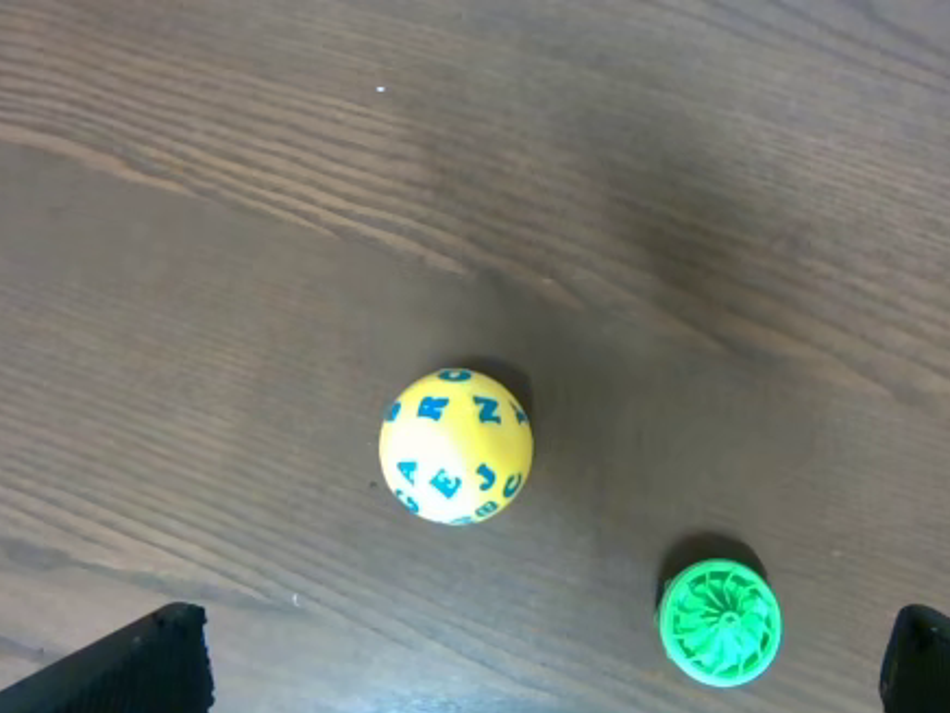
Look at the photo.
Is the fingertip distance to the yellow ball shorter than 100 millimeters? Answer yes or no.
no
